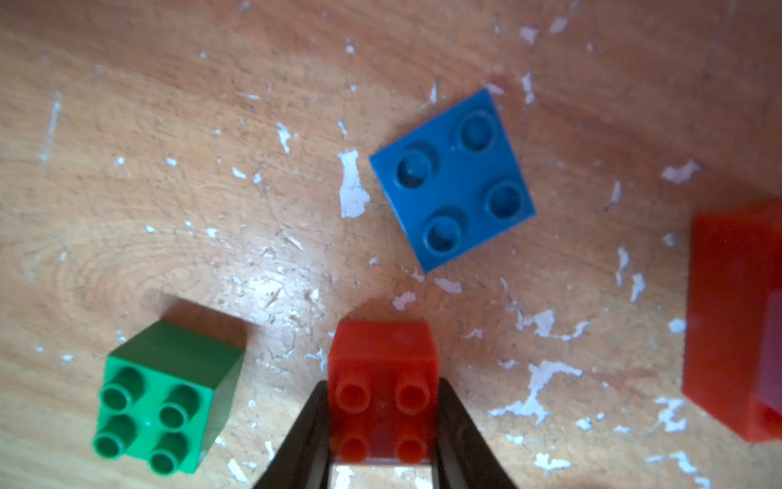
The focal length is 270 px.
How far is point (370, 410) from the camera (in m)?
0.077
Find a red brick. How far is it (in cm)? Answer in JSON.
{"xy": [381, 360], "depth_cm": 7.5}
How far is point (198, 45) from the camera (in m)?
0.079
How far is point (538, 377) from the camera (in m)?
0.100
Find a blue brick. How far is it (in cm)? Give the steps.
Pixel: (452, 181)
Endpoints: (394, 213), (512, 150)
Size in the image = √((512 − 394)² + (213 − 150)²) = 134 px
True size ≈ 3.2 cm
Distance = focal length × true size ÷ size in the image = 270 × 3.2 ÷ 134 = 6.4 cm
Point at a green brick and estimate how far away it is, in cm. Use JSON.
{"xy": [169, 393], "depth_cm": 8.0}
